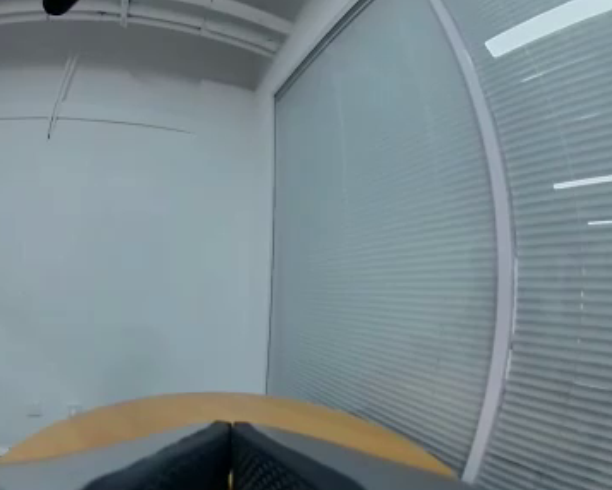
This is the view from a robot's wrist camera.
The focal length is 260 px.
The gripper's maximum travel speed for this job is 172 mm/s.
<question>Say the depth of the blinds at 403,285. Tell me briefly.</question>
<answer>Looks like 78.4 centimetres.</answer>
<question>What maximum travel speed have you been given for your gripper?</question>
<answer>My gripper's maximum travel speed is 172 mm/s.</answer>
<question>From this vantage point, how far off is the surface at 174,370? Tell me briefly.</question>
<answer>Depth: 124.9 centimetres.</answer>
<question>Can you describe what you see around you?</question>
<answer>I'm facing the corner of a room with a plain pale wall on the left and large glass panels with horizontal blinds on the right. A rounded wood-coloured surface is at the bottom, partly hidden by dark gripper parts in front of me. White pipes or beams run across the top.</answer>
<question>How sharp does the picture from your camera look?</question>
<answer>The picture is somewhat soft and low in detail.</answer>
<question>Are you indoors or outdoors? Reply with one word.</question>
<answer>Indoors</answer>
